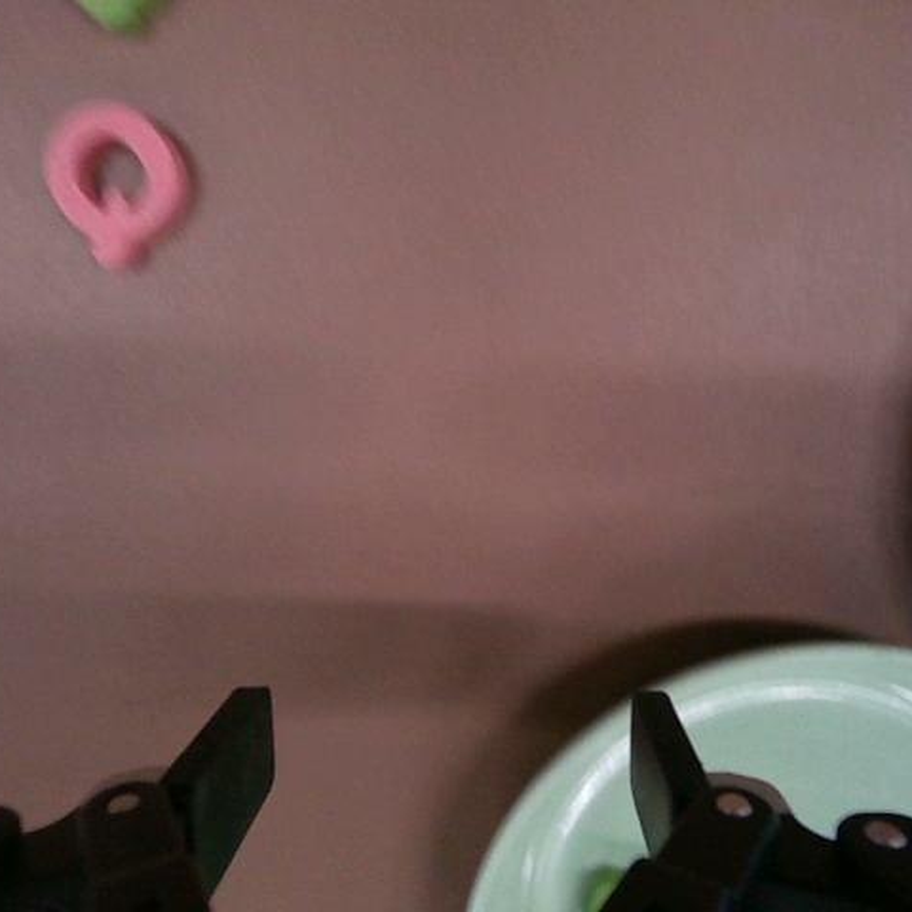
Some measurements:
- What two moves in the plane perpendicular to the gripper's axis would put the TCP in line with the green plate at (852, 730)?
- Right 0.117 m; down 0.023 m.
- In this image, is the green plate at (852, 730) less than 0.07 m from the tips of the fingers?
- No.
